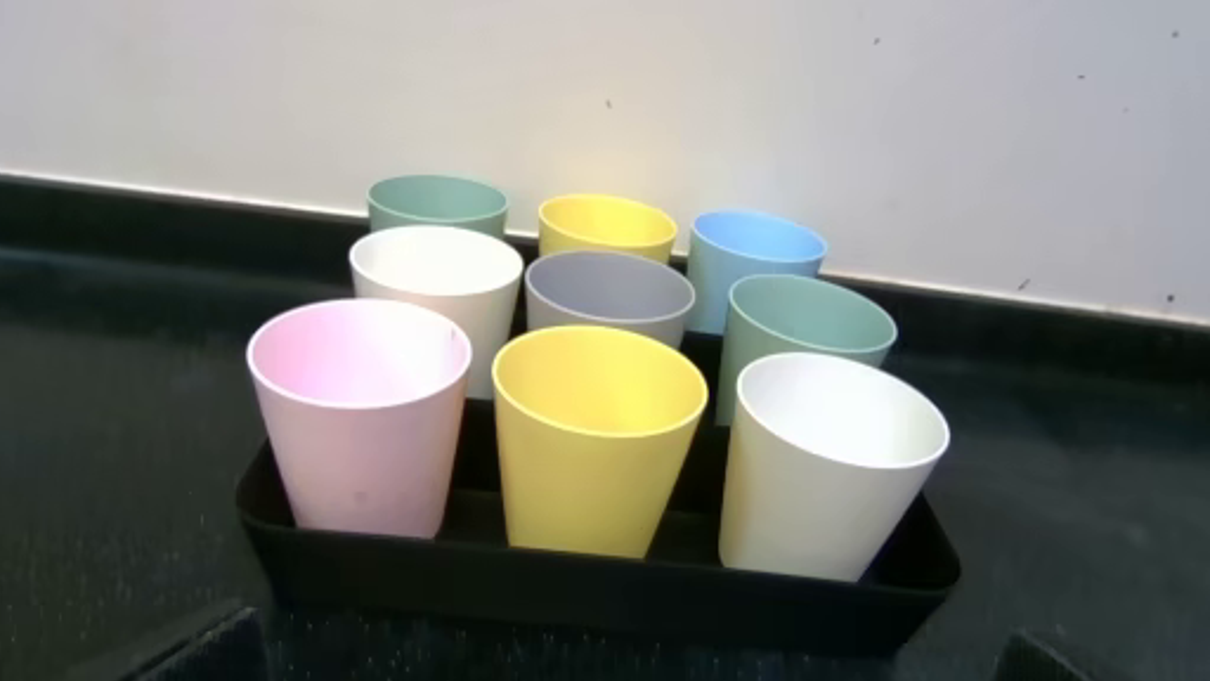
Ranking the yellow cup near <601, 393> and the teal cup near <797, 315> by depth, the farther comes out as the teal cup.
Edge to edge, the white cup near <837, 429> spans 6.5 centimeters.
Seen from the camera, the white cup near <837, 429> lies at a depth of 31.2 centimeters.
